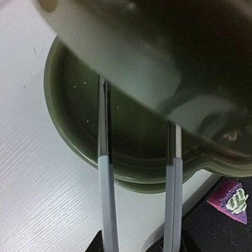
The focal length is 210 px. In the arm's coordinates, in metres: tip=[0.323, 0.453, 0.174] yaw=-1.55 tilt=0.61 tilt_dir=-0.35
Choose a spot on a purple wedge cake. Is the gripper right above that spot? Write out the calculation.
Purple wedge cake: pixel (231, 200)
Going straight down, the gripper lands at: (143, 239)
Gap right in the picture ≈ 0.160 m
Gap up in the picture ≈ -0.023 m, ignoring height (the point only appears above the landing spot because of the viewpoint)
Picture right, in the arm's axes = (cos(yaw), sin(yaw)) = (cos(-1.55), sin(-1.55)) = (0.021, -1.000)
Picture up, in the arm's axes = (-sin(yaw), cos(yaw)) = (1.000, 0.021)
Move = gap right * picture right + gap up * picture up = 0.160 * (0.021, -1.000) + (-0.023) * (1.000, 0.021) = (-0.020, -0.160) m
New position = tip + move = (0.323, 0.453) + (-0.020, -0.160) = (0.303, 0.293) m
Distance to move = sqrt((-0.020)^2 + (-0.160)^2) = 0.161 m
Lined up (within 0.02 m)? 0.161 >= 0.02, so no
